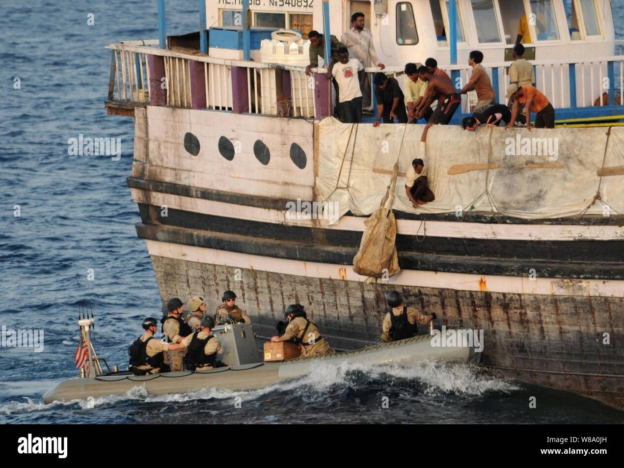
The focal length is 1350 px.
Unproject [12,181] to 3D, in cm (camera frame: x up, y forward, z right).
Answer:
(152, 3885, -866)

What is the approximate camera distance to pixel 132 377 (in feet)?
71.1

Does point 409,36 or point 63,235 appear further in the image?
point 63,235

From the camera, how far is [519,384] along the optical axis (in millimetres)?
20015

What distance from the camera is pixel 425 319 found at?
803 inches

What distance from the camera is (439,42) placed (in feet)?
74.1

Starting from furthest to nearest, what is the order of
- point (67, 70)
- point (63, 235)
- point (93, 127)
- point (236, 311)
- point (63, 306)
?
point (67, 70) → point (93, 127) → point (63, 235) → point (63, 306) → point (236, 311)

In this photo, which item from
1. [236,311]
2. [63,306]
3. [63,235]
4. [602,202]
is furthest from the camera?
[63,235]

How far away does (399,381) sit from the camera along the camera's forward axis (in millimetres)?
20344

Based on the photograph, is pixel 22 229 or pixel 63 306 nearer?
pixel 63 306

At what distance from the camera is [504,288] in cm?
1959

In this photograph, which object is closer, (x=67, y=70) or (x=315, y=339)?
(x=315, y=339)

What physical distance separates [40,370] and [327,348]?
582cm

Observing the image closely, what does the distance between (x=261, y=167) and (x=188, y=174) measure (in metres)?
1.92

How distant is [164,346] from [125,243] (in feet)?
38.3

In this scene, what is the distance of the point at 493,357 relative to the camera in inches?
794

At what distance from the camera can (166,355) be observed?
872 inches

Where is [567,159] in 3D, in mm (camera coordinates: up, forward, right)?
(1051, 19062, 3625)

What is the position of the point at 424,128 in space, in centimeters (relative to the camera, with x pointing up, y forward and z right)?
(159, 2034, 170)

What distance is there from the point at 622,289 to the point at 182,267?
8964 millimetres

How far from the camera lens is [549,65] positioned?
71.5 ft

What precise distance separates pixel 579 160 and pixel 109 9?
210 feet

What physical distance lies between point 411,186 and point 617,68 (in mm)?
23019
